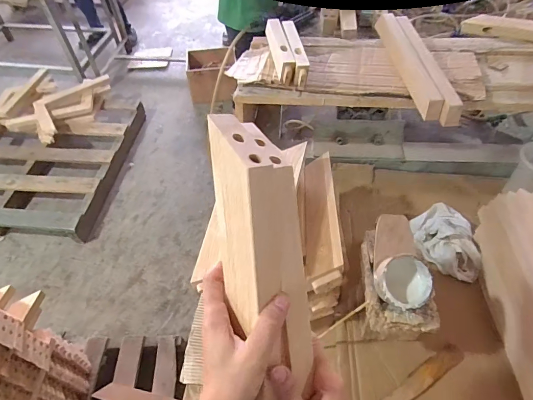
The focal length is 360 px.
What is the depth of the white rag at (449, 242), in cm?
83.1
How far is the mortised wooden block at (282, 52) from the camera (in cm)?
90.6
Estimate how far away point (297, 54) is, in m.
0.867
